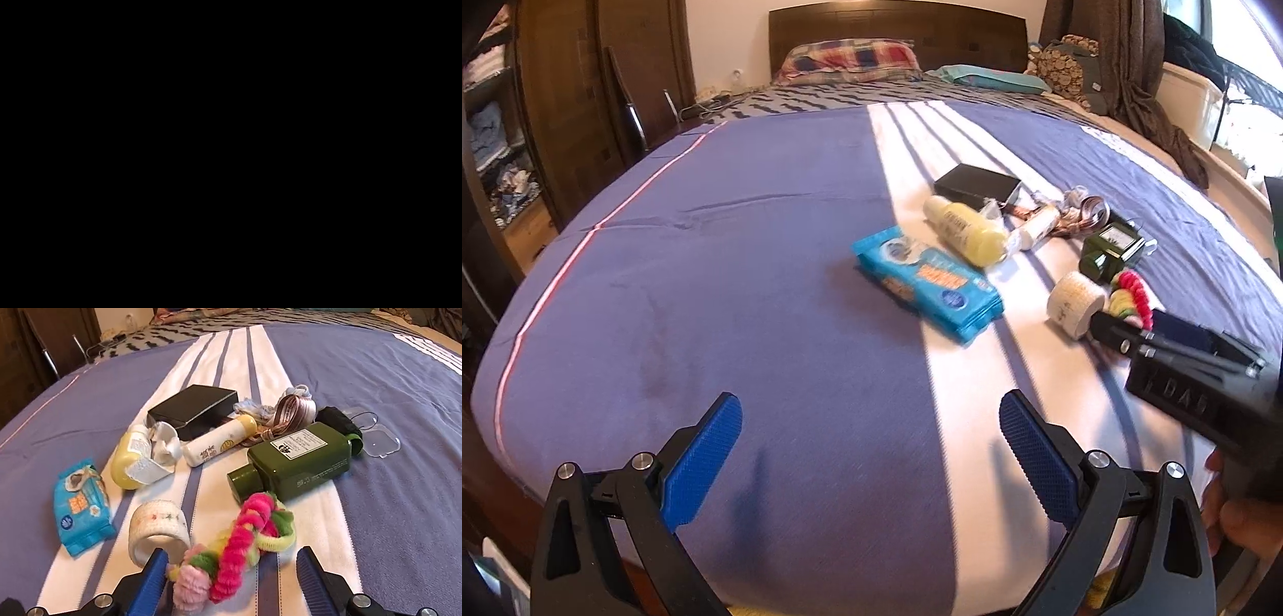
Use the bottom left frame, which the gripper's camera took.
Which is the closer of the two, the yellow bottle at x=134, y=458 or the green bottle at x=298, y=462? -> The green bottle is in front.
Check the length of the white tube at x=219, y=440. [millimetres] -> About 68 mm, I think.
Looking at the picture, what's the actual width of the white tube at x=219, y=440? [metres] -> The white tube at x=219, y=440: about 0.021 m.
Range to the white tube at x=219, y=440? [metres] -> The white tube at x=219, y=440 sits about 0.197 m away.
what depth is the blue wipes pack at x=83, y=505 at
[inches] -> Looks like 6.5 in.
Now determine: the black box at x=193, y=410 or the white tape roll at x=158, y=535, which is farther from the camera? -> Probably the black box.
